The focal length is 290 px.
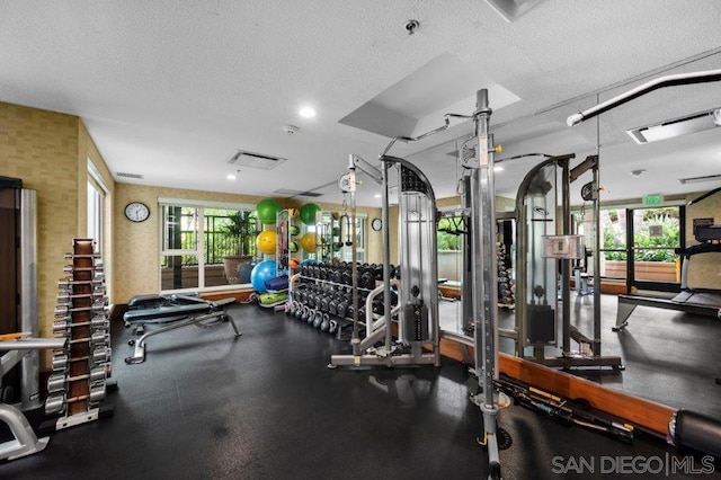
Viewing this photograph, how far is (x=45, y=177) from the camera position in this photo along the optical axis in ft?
8.39

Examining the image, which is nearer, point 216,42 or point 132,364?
point 216,42

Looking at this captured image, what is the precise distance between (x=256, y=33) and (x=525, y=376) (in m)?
3.34

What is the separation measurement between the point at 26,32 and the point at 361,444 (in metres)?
3.14

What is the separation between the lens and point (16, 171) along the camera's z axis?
96.4 inches

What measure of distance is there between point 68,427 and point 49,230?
1677mm

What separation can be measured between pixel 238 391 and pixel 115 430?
0.84 m

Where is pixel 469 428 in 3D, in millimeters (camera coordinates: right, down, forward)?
(766, 1330, 2023)

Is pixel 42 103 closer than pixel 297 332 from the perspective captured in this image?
Yes

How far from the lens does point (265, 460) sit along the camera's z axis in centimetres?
176

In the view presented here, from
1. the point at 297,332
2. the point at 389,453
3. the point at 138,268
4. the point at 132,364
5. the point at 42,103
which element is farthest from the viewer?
the point at 138,268

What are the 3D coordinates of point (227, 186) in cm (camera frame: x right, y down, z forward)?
(-278, -111, 598)

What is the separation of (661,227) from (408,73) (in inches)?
159

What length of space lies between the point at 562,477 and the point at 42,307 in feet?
13.6

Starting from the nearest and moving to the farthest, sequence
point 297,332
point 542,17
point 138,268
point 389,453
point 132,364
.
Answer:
point 542,17 → point 389,453 → point 132,364 → point 297,332 → point 138,268

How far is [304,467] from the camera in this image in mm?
1699

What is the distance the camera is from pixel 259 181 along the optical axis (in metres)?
5.58

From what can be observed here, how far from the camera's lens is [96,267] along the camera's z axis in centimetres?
234

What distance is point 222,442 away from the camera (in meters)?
1.93

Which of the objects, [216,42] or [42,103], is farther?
[42,103]

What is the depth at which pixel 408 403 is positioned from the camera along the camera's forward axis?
2.36m

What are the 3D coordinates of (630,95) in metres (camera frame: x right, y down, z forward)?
(1.08, -0.58, 1.15)

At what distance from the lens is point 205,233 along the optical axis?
6.64 metres
